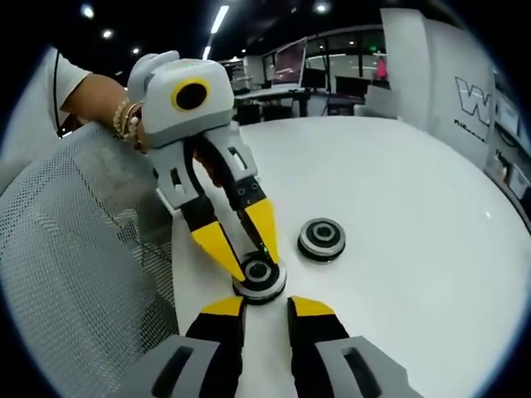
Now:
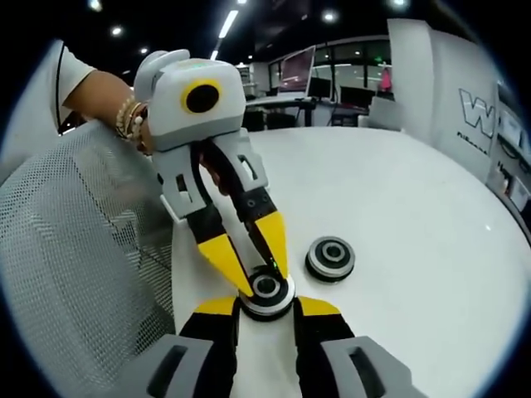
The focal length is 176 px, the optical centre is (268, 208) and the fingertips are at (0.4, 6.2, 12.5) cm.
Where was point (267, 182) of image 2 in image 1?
[257, 171]
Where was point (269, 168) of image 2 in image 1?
[261, 158]
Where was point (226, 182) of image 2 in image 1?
[218, 174]
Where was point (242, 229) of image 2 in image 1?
[235, 217]
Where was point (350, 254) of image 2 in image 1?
[340, 233]
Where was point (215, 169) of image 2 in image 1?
[209, 163]
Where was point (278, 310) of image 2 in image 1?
[269, 294]
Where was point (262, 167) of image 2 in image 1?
[252, 158]
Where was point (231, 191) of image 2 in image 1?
[224, 182]
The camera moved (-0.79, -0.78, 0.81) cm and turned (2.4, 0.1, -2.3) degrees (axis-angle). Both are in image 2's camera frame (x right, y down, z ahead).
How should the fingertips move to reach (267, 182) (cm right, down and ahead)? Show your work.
Same point in image 1: (257, 171)
Lens distortion: small
Without the rotation = (257, 171) rotated by (-2.4, -0.1, 2.3) degrees = (258, 178)
Disparity in x = 258 - 267 = -9 px, too small to triangulate
Depth by eye: about 13.2 cm
Right of the camera = (x - centre x) * depth / focal length = (267 - 268) * 13.2 / 176 = -0.1 cm
Down from the camera = (y - centre y) * depth / focal length = (182 - 208) * 13.2 / 176 = -1.9 cm
From the fingertips = (right, down, depth) - fingertips = (-0.1, -1.9, 13.2) - (0.4, 6.2, 12.5) = (-0.5, -8.1, 0.7) cm
Between the fingers? no
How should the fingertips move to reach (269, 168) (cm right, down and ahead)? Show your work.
Same point in image 1: (261, 158)
Lens distortion: small
Without the rotation = (261, 158) rotated by (-2.4, -0.1, 2.3) degrees = (263, 166)
Disparity in x = 263 - 269 = -6 px, too small to triangulate
Depth by eye: about 30.2 cm
Right of the camera = (x - centre x) * depth / focal length = (269 - 268) * 30.2 / 176 = 0.2 cm
Down from the camera = (y - centre y) * depth / focal length = (168 - 208) * 30.2 / 176 = -6.9 cm
From the fingertips = (right, down, depth) - fingertips = (0.2, -6.9, 30.2) - (0.4, 6.2, 12.5) = (-0.2, -13.1, 17.7) cm
Between the fingers? no
